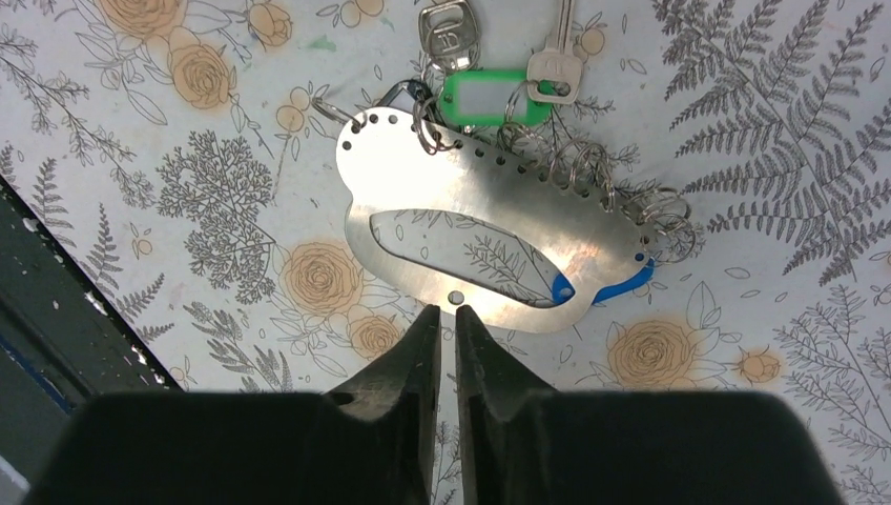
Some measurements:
**Question:** Measuring how far the blue tag at <617, 289> is from the green-tagged key at <477, 89>, with the tape's end hooked on the green-tagged key at <477, 89>, which way does the tape run across the photo: right or left?
**Answer:** right

**Question:** Which direction, left or right, must x grow across the image so that the blue tag at <617, 289> gets a smaller x than the green-tagged key at <477, 89>?
**Answer:** left

